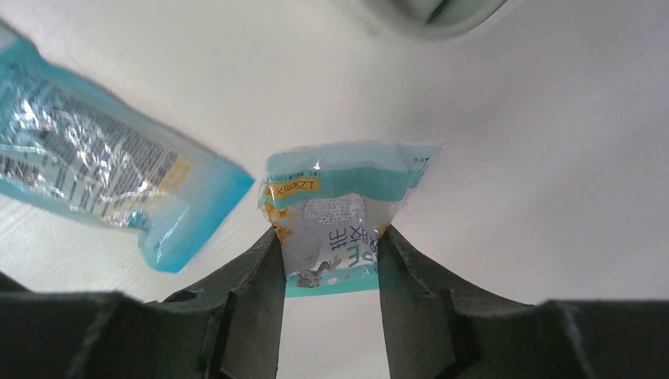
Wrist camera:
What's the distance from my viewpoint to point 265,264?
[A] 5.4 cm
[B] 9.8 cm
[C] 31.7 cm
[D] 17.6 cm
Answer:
B
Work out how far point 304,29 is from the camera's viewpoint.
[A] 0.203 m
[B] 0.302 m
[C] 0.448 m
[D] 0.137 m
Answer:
A
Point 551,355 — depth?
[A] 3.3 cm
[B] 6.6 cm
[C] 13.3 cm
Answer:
A
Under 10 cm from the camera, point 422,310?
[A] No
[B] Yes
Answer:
B
